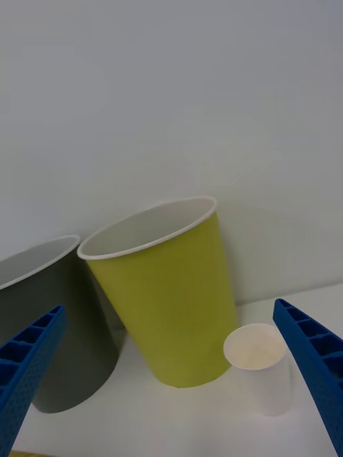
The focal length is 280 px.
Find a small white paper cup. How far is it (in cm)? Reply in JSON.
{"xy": [261, 358], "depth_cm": 32.5}
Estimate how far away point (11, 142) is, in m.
0.49
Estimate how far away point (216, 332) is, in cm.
38.0
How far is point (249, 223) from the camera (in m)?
0.48
